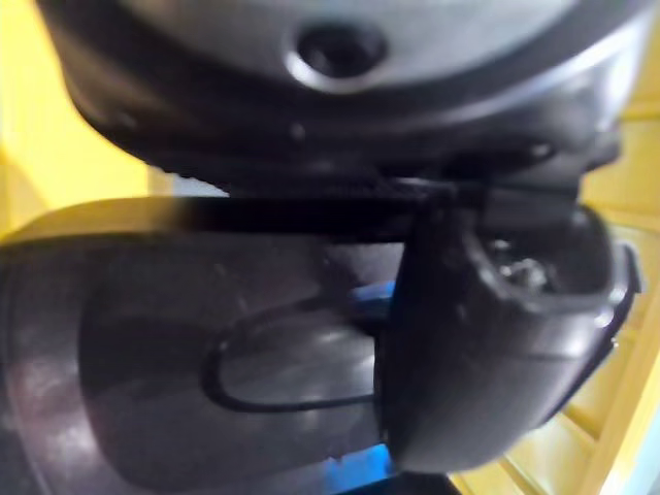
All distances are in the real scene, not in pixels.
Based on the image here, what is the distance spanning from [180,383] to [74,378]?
0.023 metres

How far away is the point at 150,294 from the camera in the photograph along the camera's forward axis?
0.231ft

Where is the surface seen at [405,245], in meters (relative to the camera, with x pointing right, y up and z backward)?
(0.014, 0.004, -0.070)

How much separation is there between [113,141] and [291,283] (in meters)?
0.045

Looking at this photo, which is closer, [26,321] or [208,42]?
[208,42]

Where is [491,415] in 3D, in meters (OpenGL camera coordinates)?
(0.029, -0.030, -0.061)

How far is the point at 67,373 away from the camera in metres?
0.071

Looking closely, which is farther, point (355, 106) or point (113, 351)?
point (113, 351)

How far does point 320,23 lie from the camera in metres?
0.041

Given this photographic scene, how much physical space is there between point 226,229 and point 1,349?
0.052 meters

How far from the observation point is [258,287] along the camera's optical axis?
0.075 m

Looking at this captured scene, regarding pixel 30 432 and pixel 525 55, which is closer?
pixel 525 55

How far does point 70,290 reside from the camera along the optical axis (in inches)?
2.67

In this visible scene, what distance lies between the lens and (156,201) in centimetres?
8.1

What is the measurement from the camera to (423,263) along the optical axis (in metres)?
0.061

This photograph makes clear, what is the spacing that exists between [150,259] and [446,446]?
0.260ft

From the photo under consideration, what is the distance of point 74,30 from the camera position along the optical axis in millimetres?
43

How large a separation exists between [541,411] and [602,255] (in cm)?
3.1

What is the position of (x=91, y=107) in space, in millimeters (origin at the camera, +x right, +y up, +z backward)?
(-44, 27, -53)

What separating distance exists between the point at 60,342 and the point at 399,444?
83 millimetres

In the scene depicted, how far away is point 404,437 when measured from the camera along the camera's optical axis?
3.00 inches
